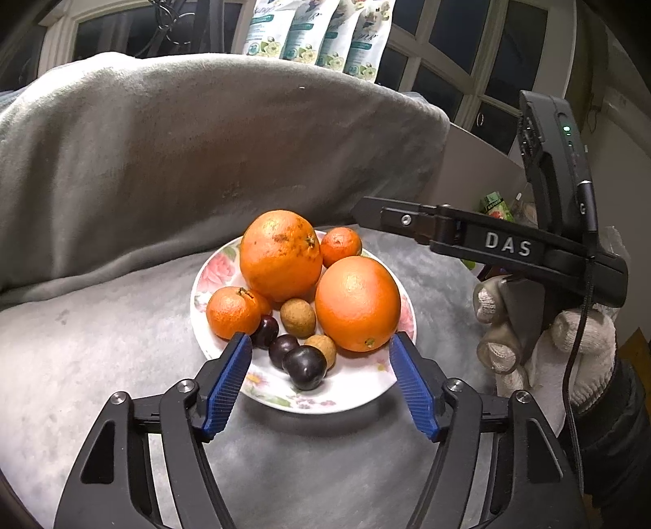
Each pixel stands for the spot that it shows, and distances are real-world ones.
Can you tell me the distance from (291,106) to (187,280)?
18.7cm

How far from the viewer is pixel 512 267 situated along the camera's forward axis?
81 millimetres

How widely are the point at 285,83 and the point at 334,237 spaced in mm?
149

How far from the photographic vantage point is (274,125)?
19.9cm

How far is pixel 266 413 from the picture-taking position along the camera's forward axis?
14.4 cm

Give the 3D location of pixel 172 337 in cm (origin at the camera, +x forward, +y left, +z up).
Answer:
(16.4, 11.5, -5.2)

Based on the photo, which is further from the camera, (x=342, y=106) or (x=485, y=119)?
(x=485, y=119)

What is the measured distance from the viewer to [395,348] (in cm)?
10.9

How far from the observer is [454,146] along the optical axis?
36.8 centimetres

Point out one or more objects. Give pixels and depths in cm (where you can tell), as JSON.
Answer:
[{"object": "white knit glove", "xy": [570, 345]}, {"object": "plate", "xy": [345, 392], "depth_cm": 14.7}, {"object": "dark plums", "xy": [305, 366], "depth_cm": 14.1}, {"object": "small tan fruits", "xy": [298, 317], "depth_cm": 17.9}]

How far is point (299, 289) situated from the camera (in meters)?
0.189

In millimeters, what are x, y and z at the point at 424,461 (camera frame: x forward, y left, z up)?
(129, -74, -136)

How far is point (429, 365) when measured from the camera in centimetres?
8.6

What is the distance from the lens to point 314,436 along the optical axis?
13.8cm

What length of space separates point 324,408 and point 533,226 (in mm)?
1123

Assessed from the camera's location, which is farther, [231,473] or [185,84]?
[185,84]

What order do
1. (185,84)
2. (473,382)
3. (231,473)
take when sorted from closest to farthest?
(231,473)
(185,84)
(473,382)

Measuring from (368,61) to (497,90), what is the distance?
1.701m
